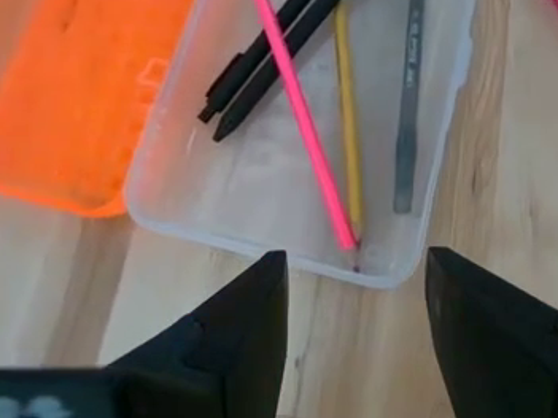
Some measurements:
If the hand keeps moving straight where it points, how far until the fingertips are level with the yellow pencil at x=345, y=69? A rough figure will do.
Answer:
18 centimetres
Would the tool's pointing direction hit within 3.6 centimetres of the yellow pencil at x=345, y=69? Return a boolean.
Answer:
true
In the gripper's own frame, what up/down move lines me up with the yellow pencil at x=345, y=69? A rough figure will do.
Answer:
2 centimetres up
